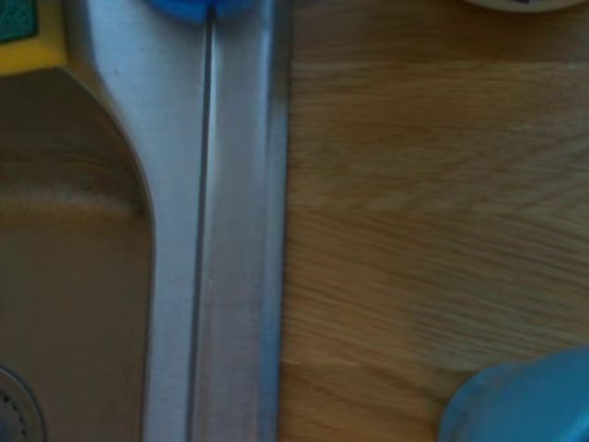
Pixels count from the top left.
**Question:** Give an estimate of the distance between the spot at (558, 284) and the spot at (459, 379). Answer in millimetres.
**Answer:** Close to 45 millimeters.

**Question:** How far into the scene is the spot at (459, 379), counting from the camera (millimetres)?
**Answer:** It's 181 millimeters away.

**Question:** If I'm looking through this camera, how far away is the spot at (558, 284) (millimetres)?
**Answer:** Approximately 182 millimeters.

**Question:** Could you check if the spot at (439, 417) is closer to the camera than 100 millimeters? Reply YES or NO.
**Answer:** NO

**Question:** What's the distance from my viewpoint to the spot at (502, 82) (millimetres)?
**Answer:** 187 millimeters from the camera.

